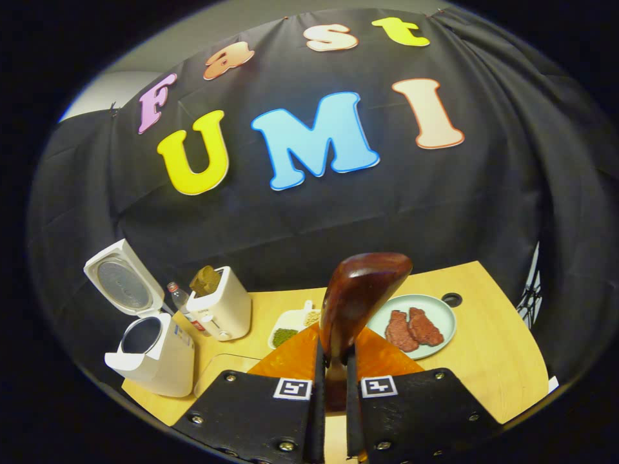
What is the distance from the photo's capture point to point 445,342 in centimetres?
27.3

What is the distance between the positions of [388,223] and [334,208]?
0.176 meters

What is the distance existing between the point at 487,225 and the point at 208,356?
95.6 cm

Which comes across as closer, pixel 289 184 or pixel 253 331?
pixel 253 331

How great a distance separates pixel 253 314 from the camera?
1.910ft

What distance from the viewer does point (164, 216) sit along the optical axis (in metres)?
0.698

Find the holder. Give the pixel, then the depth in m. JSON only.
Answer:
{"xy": [218, 309], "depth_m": 0.446}

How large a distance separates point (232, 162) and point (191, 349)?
25.80 inches

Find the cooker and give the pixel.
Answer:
(152, 350)

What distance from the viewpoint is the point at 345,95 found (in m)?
0.482

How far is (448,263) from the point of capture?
0.576 m

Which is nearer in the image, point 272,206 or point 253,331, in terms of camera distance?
point 253,331

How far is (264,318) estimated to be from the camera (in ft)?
1.807

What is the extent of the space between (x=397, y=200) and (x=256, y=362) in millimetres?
635

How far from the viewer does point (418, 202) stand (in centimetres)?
54.9

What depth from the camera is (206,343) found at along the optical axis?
49.0cm

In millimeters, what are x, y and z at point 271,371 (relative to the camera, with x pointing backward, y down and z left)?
(-75, 73, 20)

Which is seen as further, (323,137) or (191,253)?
(191,253)

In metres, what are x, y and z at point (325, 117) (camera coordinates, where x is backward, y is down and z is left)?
(-0.527, -0.385, -0.038)
